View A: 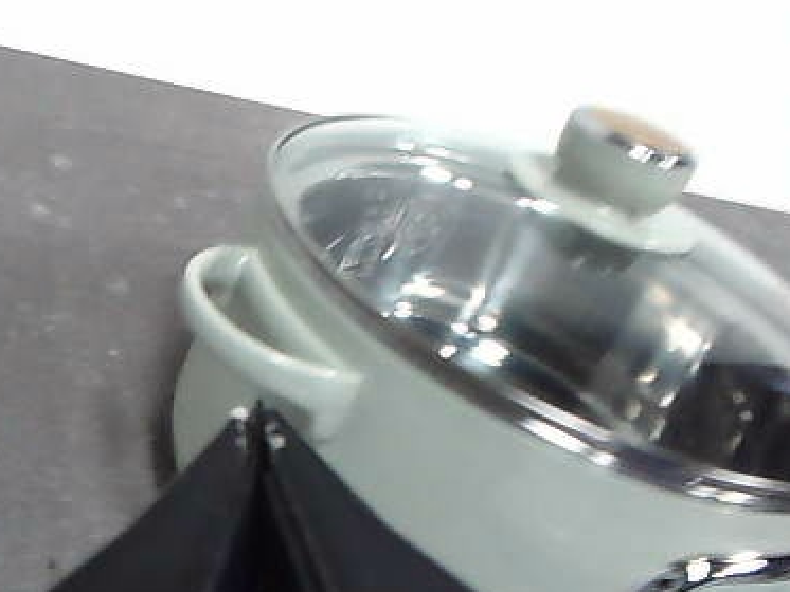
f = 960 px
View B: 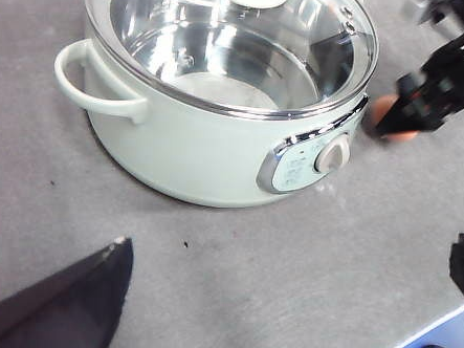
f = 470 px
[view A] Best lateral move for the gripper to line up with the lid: right.
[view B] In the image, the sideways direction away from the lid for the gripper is right.
